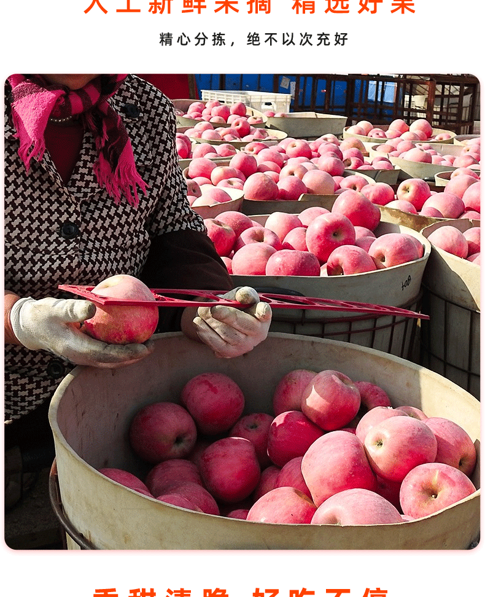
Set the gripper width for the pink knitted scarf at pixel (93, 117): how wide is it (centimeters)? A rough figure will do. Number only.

25

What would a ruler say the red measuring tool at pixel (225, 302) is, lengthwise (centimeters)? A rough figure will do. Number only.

52

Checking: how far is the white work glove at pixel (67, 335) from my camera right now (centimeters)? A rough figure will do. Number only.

129

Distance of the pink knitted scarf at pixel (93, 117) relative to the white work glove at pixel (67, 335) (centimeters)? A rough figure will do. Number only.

35

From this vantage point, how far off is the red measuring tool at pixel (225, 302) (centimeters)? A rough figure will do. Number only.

134

